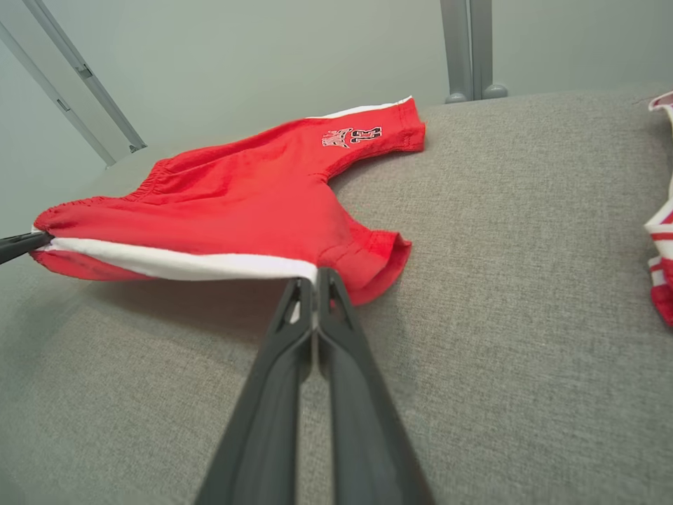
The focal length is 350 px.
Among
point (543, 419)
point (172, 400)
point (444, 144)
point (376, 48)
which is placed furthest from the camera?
point (376, 48)

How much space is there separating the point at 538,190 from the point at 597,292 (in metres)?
0.082

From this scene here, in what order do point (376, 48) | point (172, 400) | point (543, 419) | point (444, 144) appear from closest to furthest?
point (543, 419) < point (172, 400) < point (444, 144) < point (376, 48)

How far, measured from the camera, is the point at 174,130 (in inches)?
35.14

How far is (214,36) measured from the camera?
0.659 m

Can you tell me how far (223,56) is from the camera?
686 millimetres

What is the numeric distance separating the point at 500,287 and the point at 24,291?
0.521 metres

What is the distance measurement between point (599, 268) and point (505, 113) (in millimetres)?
180

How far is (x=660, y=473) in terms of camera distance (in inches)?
5.20

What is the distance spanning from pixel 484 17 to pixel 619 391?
58.1 cm

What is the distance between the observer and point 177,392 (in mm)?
214

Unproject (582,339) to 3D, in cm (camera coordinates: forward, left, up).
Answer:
(16.9, -11.4, -4.0)

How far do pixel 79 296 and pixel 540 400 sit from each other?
1.315 feet

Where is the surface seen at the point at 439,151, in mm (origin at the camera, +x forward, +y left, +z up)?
(301, -87, 85)

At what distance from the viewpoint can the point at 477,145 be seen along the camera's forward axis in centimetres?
29.1

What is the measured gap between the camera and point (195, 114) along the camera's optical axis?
82.7 cm

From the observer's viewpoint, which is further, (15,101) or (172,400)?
(15,101)

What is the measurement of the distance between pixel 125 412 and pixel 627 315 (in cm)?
29.2

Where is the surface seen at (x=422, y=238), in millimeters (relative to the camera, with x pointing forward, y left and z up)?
(238, -57, 10)

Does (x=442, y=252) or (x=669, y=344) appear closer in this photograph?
(x=669, y=344)

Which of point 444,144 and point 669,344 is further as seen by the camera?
point 444,144

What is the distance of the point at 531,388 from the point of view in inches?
6.37

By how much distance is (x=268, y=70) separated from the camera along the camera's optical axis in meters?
0.687
